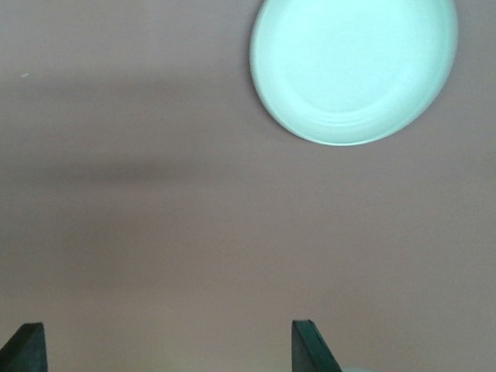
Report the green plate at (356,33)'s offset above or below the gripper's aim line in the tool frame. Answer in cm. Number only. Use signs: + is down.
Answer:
-18.8
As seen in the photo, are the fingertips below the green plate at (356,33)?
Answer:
yes
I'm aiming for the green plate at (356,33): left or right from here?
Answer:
right
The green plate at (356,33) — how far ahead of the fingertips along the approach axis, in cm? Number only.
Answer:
34.5
